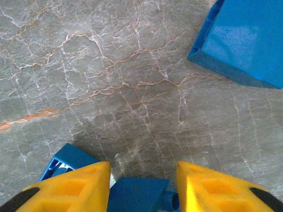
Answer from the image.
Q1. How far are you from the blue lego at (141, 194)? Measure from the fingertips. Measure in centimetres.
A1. 1.3

